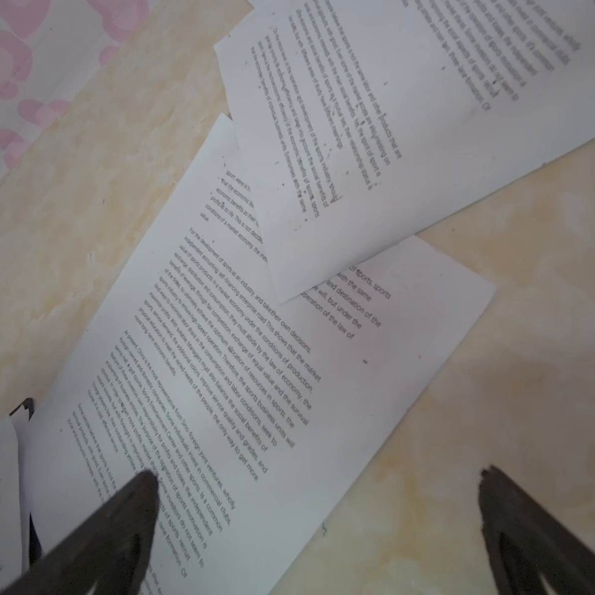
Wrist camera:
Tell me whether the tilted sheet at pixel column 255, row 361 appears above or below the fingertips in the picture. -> above
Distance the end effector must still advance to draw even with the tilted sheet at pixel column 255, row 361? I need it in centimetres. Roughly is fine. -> 9 centimetres
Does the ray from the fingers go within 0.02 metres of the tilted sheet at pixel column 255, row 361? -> no
